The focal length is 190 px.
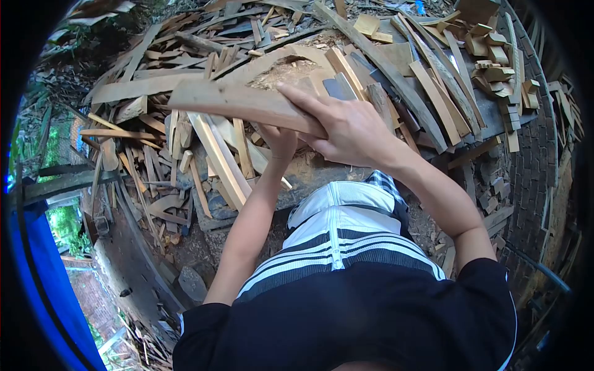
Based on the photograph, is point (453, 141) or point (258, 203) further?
point (453, 141)

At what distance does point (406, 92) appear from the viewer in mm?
506

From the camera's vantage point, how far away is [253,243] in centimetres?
31.6

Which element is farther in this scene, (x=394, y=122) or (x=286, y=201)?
(x=286, y=201)

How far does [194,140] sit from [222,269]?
0.655m

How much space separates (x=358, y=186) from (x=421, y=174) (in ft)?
0.644

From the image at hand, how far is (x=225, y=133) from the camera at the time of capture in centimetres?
63.5

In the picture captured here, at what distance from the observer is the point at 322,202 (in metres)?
0.386

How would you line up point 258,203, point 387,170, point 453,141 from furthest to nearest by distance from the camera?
point 453,141 → point 258,203 → point 387,170

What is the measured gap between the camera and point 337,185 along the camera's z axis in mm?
407

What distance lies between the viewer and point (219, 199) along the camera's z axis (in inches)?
29.47

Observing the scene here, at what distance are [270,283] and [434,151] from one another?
71.5 cm

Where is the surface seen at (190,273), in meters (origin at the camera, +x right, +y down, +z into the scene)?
(-0.961, 0.771, 1.348)

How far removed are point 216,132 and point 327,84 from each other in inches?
16.89

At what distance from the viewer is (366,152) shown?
214 mm

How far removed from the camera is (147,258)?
1.448 meters

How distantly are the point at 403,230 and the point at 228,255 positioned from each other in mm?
360

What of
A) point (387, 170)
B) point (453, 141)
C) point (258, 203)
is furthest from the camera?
point (453, 141)

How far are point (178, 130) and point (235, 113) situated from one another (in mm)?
675

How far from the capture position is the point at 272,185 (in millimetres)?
344

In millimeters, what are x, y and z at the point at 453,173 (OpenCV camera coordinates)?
(1186, -99, 1107)

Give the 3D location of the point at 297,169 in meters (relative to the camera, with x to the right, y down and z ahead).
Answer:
(-0.005, -0.062, 0.695)
